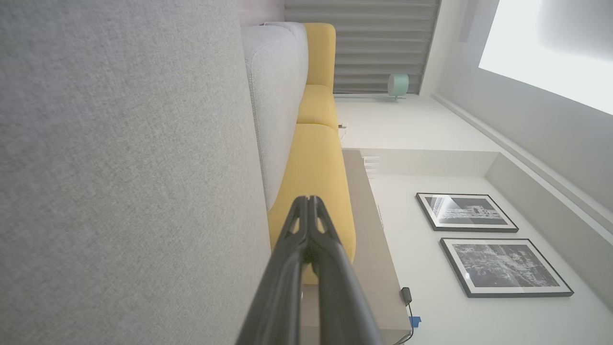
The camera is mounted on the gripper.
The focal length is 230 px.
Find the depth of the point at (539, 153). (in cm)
about 178.3 centimetres
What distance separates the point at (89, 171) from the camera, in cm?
about 13.2 centimetres
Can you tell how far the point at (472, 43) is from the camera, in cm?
about 261.8 centimetres
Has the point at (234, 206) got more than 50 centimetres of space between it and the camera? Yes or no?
no
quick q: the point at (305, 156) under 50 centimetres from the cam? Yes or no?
no
